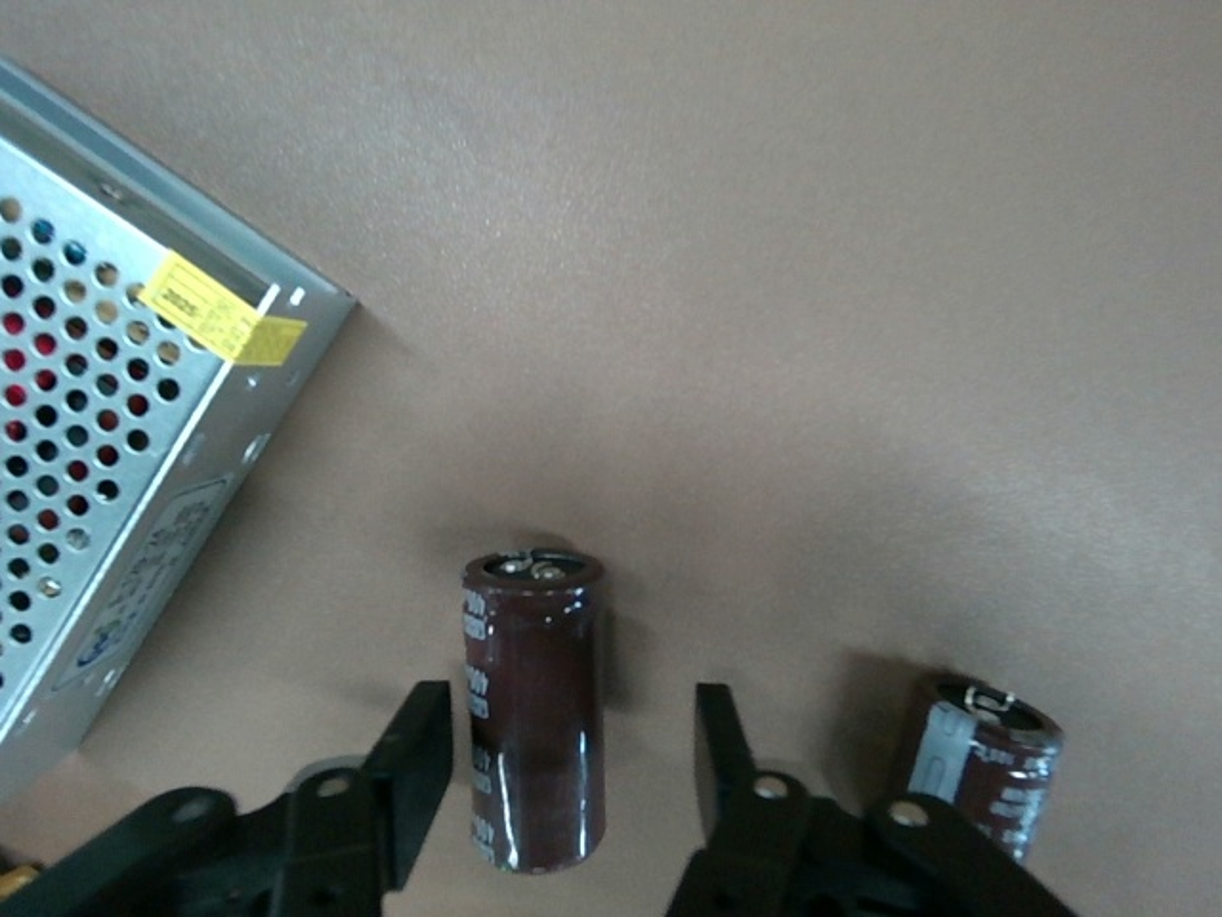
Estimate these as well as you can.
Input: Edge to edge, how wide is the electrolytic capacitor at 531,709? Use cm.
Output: 2.7 cm
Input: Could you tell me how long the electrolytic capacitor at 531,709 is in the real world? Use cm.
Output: 6.5 cm
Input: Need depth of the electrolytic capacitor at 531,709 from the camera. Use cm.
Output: 14.2 cm
